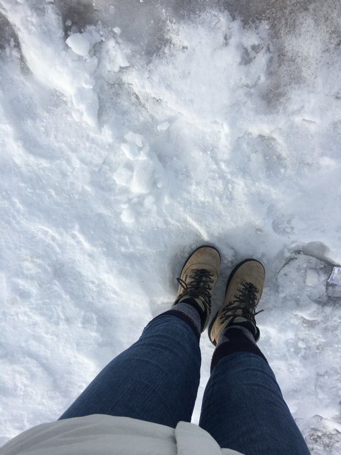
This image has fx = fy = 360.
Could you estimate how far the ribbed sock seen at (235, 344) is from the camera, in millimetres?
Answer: 872 mm.
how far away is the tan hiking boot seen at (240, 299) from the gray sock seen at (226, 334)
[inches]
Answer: Roughly 5.1 in.
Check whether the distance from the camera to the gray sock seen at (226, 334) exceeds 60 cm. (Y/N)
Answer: Y
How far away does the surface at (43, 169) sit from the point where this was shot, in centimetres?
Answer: About 101.4 cm from the camera.
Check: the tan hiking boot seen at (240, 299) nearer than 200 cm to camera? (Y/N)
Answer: Y
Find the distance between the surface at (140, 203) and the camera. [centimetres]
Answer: Approximately 102.5 cm.
